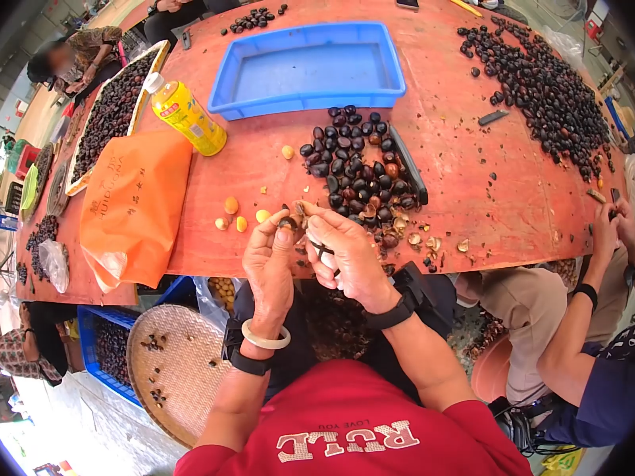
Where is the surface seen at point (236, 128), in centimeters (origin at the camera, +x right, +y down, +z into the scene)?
(-16.3, -22.0, 43.6)

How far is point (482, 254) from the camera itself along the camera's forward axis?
0.34m

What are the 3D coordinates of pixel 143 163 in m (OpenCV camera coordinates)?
(-0.334, -0.143, 0.368)

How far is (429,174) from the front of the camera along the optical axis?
37.4 cm

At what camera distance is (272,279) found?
279 mm

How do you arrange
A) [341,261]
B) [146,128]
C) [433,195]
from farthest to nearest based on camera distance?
[146,128]
[433,195]
[341,261]

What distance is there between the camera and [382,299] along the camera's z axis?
10.67 inches

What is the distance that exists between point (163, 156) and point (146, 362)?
72.8 centimetres

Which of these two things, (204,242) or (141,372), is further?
(141,372)

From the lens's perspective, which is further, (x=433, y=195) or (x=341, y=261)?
(x=433, y=195)

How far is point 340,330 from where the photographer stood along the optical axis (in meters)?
0.72

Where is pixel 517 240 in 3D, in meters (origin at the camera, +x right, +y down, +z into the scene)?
(0.363, 0.007, 0.333)

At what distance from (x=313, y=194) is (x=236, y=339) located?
255 millimetres

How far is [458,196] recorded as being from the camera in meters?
0.36

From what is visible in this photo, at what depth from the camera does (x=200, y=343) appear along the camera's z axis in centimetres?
64.3

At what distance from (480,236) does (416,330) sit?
0.20m

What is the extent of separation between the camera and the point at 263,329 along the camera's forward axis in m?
0.29

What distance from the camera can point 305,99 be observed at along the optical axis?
0.40m

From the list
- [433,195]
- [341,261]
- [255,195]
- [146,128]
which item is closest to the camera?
[341,261]

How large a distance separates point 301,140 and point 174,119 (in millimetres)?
223

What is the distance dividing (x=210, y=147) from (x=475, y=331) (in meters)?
0.93

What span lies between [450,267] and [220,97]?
52.8cm

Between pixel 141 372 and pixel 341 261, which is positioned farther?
pixel 141 372
